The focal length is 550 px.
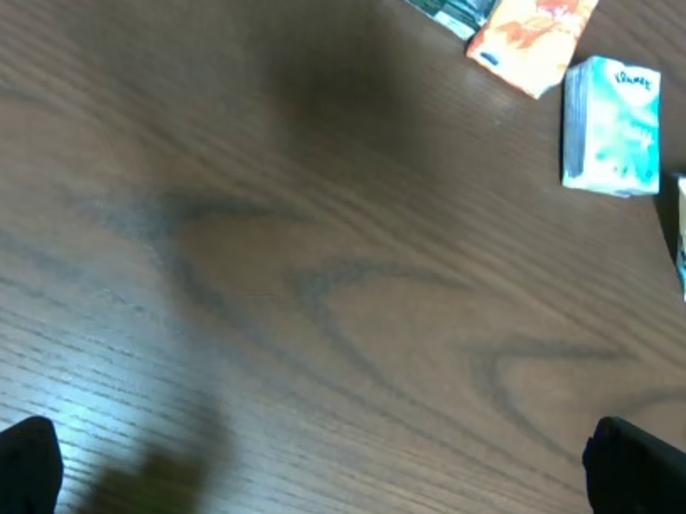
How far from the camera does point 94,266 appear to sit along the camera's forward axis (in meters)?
0.254

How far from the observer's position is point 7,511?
8.1 cm

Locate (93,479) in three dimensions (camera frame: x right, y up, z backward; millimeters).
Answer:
(-117, -104, -248)

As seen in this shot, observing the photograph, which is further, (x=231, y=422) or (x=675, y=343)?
(x=675, y=343)

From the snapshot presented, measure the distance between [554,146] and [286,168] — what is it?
0.166 meters

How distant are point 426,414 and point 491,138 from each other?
162mm

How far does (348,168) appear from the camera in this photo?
0.970ft

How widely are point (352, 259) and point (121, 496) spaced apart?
16.2 cm

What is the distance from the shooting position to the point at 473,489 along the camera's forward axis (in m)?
0.306

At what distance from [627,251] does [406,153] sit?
0.158 m

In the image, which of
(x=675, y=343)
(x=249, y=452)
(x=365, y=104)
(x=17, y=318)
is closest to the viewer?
(x=17, y=318)

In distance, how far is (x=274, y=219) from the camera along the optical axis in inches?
11.10

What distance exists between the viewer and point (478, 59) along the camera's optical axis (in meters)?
0.316

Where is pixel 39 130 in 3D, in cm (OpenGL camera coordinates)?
(-14.4, 6.0, -25.1)

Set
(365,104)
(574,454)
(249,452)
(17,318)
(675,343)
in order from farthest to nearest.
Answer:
(675,343) → (574,454) → (365,104) → (249,452) → (17,318)

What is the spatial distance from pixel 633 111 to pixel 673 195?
3.03 inches

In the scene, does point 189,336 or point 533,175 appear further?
point 533,175

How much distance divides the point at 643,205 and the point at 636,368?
0.337 feet

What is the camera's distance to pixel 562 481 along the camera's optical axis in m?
0.324

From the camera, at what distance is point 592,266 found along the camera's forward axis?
0.339 metres

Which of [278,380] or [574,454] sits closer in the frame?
[278,380]

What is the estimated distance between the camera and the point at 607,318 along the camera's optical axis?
1.117 feet

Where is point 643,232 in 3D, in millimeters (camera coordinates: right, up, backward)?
(190, 15, -353)
